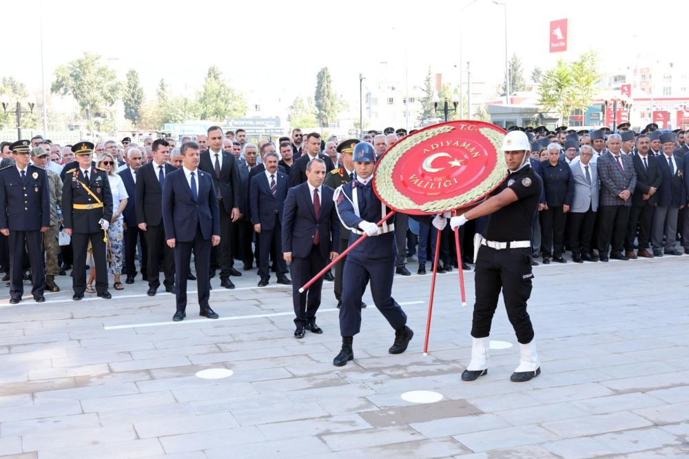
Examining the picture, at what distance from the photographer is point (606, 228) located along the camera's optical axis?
1294 cm

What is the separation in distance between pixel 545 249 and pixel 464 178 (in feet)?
22.7

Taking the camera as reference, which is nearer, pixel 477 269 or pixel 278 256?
pixel 477 269

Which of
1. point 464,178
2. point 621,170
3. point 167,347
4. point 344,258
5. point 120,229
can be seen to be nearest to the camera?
point 464,178

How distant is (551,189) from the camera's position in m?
12.7

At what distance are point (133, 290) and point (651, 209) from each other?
28.9 feet

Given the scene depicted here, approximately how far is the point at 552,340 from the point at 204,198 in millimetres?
4235

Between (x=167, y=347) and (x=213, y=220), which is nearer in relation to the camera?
(x=167, y=347)

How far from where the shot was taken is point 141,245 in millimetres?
11844

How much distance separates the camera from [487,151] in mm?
6621

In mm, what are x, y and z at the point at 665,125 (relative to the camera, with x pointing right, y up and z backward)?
(31617, 10200, -75938)

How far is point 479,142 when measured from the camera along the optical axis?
6723 millimetres

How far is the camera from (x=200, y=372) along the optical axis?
673 cm

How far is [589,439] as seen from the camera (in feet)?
16.4

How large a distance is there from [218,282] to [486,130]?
5719 millimetres

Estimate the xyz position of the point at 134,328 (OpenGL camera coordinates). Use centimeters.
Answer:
(-230, -108, -842)

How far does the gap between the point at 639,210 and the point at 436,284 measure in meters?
4.75

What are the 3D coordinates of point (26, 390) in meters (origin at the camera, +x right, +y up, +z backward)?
(-2.58, -1.31, -6.27)

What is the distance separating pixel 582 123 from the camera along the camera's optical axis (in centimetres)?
5869

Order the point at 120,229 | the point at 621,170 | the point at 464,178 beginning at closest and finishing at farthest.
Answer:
the point at 464,178
the point at 120,229
the point at 621,170

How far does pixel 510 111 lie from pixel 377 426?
96.4 ft

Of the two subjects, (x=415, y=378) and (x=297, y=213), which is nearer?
(x=415, y=378)

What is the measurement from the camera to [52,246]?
10891mm
